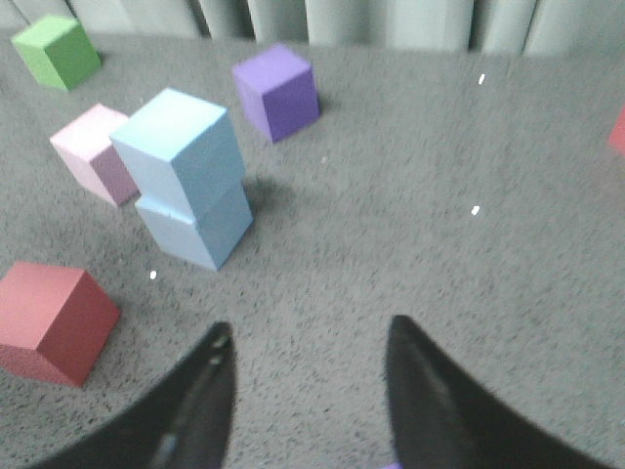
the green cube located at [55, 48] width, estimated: 3 inches
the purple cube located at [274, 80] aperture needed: 3 inches
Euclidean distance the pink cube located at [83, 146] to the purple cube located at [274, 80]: 7 inches
